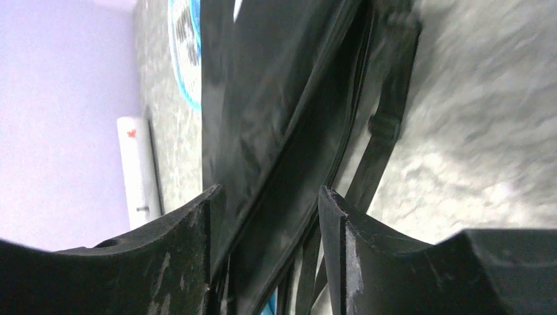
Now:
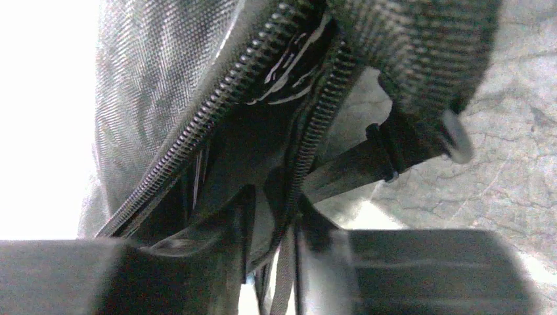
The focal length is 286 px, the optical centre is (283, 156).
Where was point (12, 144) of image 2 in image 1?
[25, 227]
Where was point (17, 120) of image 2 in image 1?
[33, 204]
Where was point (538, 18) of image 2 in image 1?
[425, 134]
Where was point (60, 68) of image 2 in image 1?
[76, 154]
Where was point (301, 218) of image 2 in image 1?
on the gripper
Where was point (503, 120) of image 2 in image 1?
[422, 183]
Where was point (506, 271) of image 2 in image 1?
on the gripper
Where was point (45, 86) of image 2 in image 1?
[62, 171]
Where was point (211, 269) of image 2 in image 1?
on the gripper
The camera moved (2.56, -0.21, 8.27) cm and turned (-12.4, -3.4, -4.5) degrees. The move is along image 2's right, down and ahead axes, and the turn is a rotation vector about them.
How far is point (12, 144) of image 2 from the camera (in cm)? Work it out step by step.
In image 1: (25, 227)
Lens distortion: small
Corrected for the turn = (25, 227) rotated by (12.4, 3.4, 4.5) degrees = (57, 144)
Shift in x = 57 - 12 = 45 px
Pixels from centre = 57 - 283 = -226 px
Depth = (focal length * move right - pixels from centre * move ahead) / shift = (286 * 2.56 - (-226) * 8.27) / 45 = (732.16 - (-1869.02)) / 45 = 2601.18 / 45 = 57.8 cm
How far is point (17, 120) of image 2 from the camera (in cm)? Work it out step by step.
In image 1: (33, 204)
Lens distortion: small
Corrected for the turn = (33, 204) rotated by (12.4, 3.4, 4.5) degrees = (62, 123)
Shift in x = 62 - 17 = 45 px
Pixels from centre = 62 - 283 = -221 px
Depth = (focal length * move right - pixels from centre * move ahead) / shift = (286 * 2.56 - (-221) * 8.27) / 45 = (732.16 - (-1827.67)) / 45 = 2559.83 / 45 = 56.9 cm
